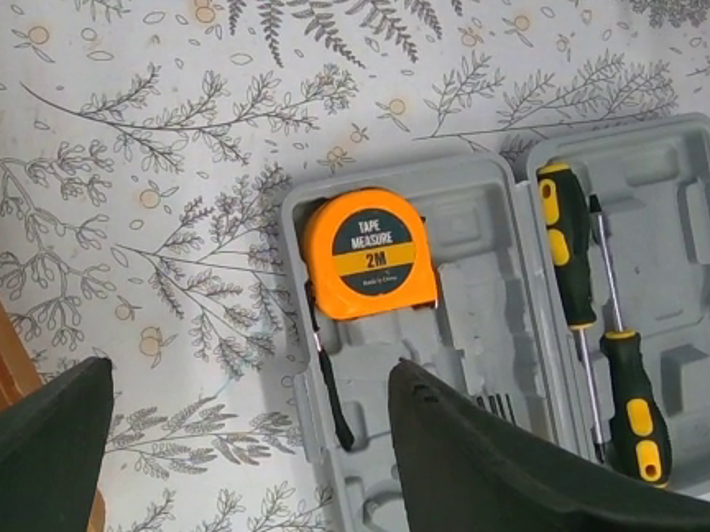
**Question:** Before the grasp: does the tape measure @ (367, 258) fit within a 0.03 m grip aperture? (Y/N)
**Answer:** N

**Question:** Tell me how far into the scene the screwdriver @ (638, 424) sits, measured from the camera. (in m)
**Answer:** 0.325 m

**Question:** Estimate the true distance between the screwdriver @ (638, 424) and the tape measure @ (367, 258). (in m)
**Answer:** 0.170 m

